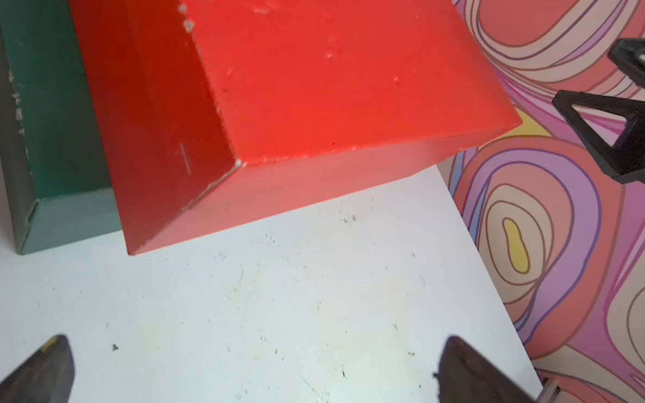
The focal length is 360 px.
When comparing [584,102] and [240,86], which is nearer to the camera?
[240,86]

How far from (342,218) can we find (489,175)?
1.302 ft

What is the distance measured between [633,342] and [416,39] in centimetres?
65.0

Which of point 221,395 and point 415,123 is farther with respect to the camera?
point 221,395

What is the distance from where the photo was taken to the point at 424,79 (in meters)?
0.244

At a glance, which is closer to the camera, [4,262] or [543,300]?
[4,262]

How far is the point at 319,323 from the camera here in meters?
0.427

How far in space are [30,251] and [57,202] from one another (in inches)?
4.13

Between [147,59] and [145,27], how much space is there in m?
0.012

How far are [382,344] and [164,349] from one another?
276 mm

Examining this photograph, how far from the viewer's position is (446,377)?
104 millimetres

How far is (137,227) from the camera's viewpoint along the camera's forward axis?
166 millimetres

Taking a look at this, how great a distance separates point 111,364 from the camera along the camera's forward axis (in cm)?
26.5

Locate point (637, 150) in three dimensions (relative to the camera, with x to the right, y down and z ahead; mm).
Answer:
(273, -48, 386)

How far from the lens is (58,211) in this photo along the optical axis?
0.606 ft

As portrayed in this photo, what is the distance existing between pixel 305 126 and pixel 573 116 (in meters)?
0.350

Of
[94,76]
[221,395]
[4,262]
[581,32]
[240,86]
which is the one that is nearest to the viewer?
[240,86]

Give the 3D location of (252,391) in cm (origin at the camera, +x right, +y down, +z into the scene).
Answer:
(-6.6, 15.7, 34.4)

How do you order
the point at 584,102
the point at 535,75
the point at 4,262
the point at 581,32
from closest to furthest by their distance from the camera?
the point at 4,262, the point at 584,102, the point at 581,32, the point at 535,75

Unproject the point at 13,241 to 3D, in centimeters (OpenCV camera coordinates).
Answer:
(-23.0, 3.0, 23.8)

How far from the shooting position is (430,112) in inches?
9.12

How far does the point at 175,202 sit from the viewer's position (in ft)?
0.454

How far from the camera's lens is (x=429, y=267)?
62.1cm
